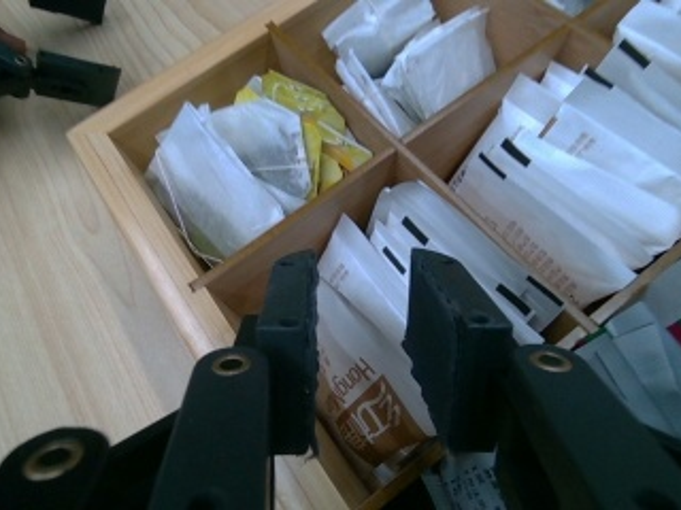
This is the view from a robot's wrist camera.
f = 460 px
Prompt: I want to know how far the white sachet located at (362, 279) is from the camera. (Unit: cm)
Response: The camera is 13.7 centimetres from the white sachet located at (362, 279).

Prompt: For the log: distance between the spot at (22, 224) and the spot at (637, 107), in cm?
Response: Best guess: 26.6 centimetres.

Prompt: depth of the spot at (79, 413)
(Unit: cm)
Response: About 18.8 centimetres.

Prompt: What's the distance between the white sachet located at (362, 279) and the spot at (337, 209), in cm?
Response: Best guess: 2.2 centimetres.

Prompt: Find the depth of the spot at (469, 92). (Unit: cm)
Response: Its depth is about 14.0 centimetres.

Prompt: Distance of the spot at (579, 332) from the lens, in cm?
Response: Estimated at 10.7 centimetres.

